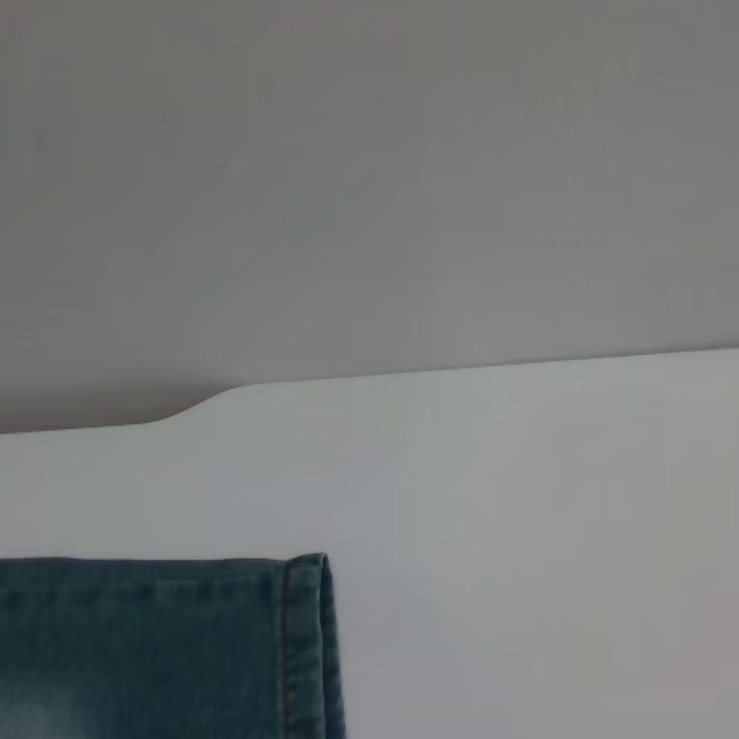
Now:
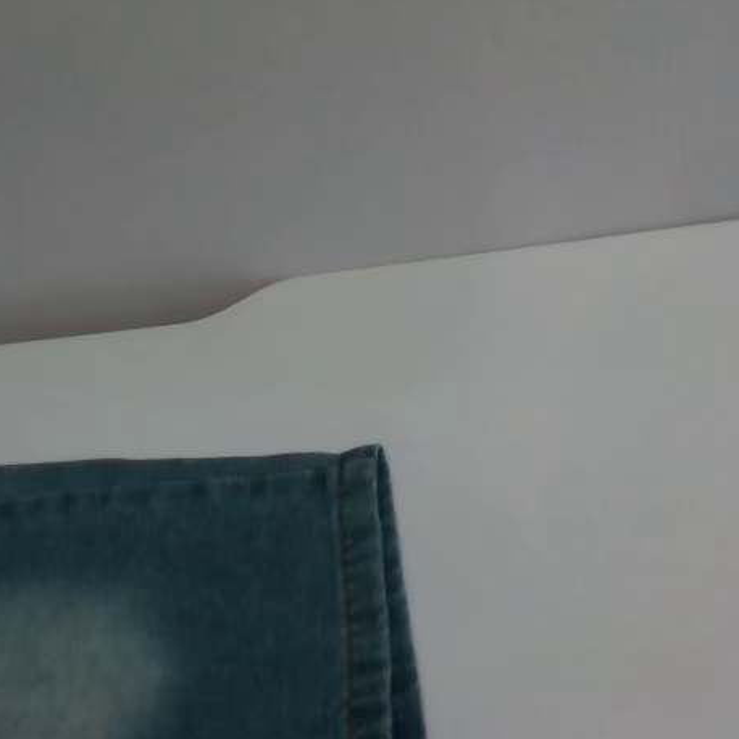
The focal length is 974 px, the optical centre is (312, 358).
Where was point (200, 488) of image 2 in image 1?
[147, 590]
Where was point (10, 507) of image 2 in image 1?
out of view
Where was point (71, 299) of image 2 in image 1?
[32, 395]
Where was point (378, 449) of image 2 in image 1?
[323, 558]
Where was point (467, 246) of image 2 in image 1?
[416, 363]
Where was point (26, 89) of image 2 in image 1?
[4, 201]
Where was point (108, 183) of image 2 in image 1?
[77, 289]
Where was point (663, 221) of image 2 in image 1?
[599, 350]
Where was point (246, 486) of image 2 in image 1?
[192, 590]
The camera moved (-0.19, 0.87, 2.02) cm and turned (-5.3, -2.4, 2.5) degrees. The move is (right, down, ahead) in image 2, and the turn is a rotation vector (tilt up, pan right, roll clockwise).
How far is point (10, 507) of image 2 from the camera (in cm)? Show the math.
Same point in image 1: out of view, so can't triangulate
Depth ≈ 47.0 cm
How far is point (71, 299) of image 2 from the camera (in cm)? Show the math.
Same point in image 1: (32, 395)
Lens distortion: small
Without the rotation = (32, 395) rotated by (5.3, 2.4, -2.5) degrees = (76, 316)
Disparity in y = 316 - 299 = 17 px
Pixels from centre = 316 - 358 = -42 px
Depth = (focal length × move down - pixels from centre × move ahead) / disparity = (974 × 0.87 - (-42) × 2.02) / 17 = (847.38 - (-84.84)) / 17 = 932.22 / 17 = 54.8 cm
